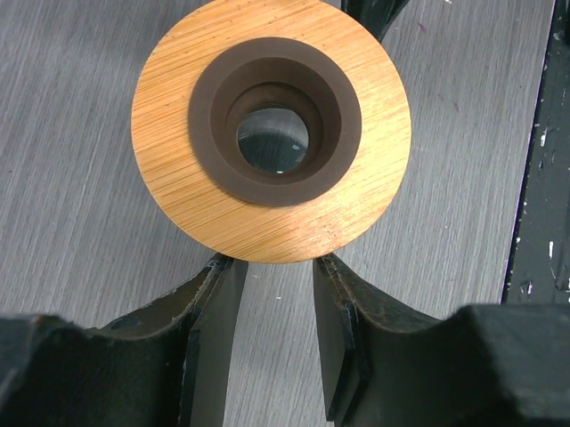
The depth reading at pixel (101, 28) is 26.2 centimeters.
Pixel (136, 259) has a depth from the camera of 25.0 centimeters.
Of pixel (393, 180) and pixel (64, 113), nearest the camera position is pixel (393, 180).
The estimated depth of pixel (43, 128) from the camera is 25.1 centimeters.
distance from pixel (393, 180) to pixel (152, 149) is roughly 8.4 centimeters
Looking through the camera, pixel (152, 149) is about 11.5 centimeters away.
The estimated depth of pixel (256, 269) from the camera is 25.8 centimeters.
